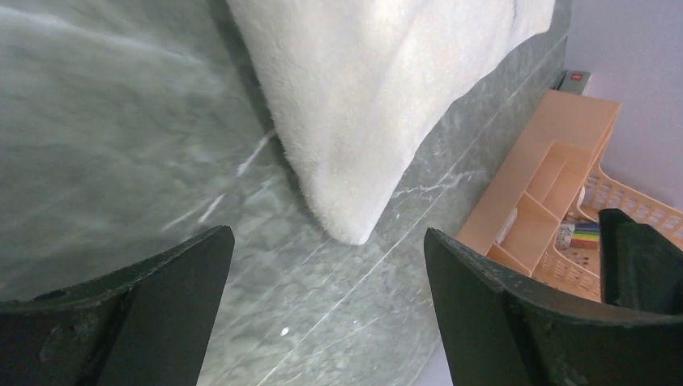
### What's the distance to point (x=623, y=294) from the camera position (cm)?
Point (x=623, y=294) sits about 19.3 cm away.

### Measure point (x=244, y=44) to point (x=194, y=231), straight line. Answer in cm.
Close to 8.4 cm.

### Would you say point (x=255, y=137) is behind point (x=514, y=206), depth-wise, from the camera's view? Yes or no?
No

